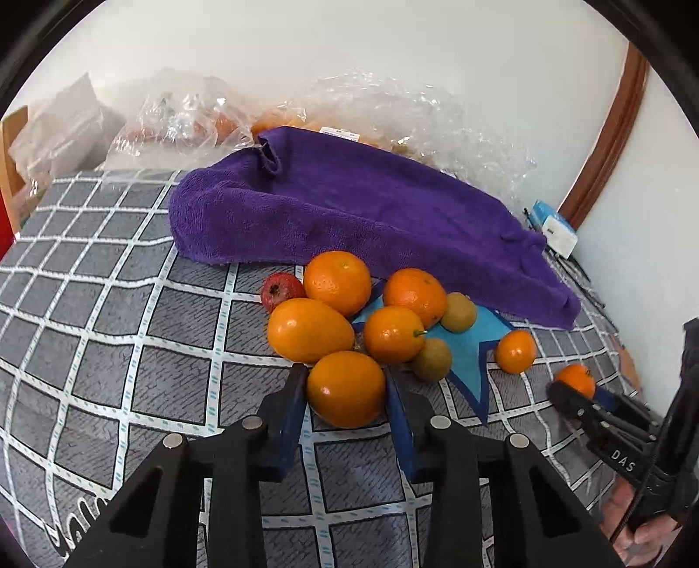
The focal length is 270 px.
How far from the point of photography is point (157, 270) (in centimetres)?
13.3

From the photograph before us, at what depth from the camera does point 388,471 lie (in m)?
0.101

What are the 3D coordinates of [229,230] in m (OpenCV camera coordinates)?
(-0.066, -0.041, 0.140)

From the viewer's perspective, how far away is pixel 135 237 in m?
0.145

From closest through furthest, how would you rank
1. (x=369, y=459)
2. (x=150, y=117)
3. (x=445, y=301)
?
(x=369, y=459), (x=445, y=301), (x=150, y=117)

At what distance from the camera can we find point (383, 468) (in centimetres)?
10.2

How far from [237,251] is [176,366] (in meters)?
0.074

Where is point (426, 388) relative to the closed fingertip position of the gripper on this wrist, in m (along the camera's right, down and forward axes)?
(0.045, 0.012, 0.009)

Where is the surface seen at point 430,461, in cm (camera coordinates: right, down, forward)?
(2.4, 4.5, 6.4)

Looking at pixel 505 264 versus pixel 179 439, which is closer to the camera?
pixel 179 439

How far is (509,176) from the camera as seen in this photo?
0.388 metres

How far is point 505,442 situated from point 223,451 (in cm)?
8.4

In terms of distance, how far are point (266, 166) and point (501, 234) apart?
0.976 feet

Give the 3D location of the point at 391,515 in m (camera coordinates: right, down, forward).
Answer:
(0.019, 0.090, 0.087)

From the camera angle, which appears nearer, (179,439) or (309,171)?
(179,439)

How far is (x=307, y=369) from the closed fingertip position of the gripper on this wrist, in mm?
24

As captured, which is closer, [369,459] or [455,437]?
[455,437]

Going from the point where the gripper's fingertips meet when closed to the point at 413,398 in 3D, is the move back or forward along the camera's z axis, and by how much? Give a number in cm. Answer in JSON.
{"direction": "back", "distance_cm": 4.0}

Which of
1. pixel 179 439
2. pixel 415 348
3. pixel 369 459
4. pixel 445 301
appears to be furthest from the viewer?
pixel 445 301

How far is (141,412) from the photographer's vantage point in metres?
0.085

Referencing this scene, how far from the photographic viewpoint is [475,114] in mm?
377

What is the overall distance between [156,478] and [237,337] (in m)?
0.086

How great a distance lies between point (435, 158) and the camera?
1.138 feet

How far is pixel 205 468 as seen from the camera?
0.199 ft

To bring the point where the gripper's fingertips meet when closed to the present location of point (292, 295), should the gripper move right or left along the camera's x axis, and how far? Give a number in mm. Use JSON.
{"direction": "left", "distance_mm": 27}

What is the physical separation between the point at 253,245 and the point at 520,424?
20.6 cm

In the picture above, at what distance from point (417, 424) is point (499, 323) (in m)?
0.165
